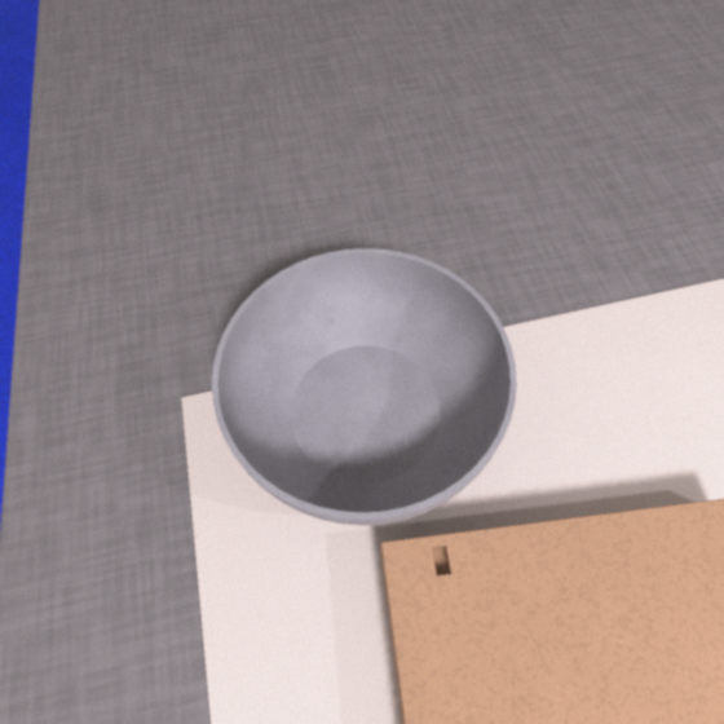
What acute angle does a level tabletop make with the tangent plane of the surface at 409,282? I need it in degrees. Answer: 76
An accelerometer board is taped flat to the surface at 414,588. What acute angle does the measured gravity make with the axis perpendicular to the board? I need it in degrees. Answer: 0
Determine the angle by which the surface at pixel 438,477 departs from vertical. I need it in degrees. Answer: 41
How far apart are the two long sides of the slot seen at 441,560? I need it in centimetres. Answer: 0.7
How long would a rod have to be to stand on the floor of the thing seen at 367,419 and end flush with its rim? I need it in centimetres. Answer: 5.5
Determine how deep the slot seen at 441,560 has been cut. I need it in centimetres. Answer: 0.9
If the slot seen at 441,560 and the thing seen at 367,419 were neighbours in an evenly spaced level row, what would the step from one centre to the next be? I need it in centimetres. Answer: 9.8
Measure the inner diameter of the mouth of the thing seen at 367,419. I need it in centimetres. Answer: 15.0
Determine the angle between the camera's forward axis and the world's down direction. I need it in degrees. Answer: 29
